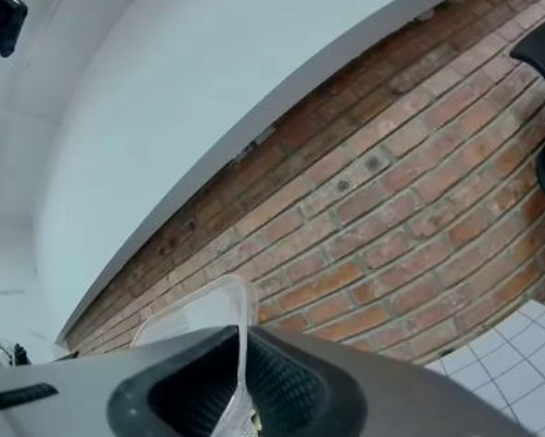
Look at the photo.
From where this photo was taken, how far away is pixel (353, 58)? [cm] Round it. 44 centimetres
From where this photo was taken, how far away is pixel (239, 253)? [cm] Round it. 59 centimetres
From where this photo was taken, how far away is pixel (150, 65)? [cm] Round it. 63 centimetres
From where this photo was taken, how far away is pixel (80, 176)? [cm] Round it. 87 centimetres
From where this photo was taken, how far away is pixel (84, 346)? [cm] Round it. 115 centimetres
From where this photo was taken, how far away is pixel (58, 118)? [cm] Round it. 122 centimetres
